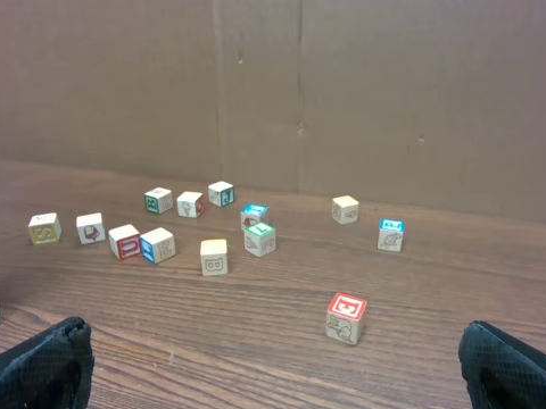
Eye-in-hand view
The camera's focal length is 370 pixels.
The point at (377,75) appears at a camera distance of 0.539 m.
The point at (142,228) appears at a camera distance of 0.542 m.
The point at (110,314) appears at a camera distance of 0.378 m.
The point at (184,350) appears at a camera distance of 0.332 m.
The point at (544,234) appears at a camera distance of 0.511 m.
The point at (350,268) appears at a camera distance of 0.444 m.
